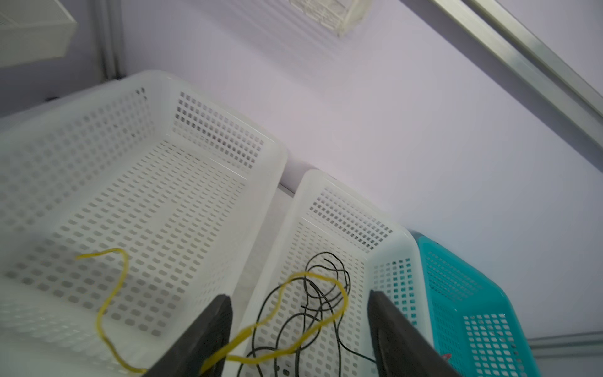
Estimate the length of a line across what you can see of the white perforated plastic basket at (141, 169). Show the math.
Actual size ≈ 35.3 cm
Opposite edges: (56, 359), (173, 76)
Size in pixels = √((173 - 56)² + (359 - 76)²) = 306 px
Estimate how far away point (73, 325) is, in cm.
21.6
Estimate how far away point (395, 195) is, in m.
0.426
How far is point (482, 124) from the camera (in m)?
0.308
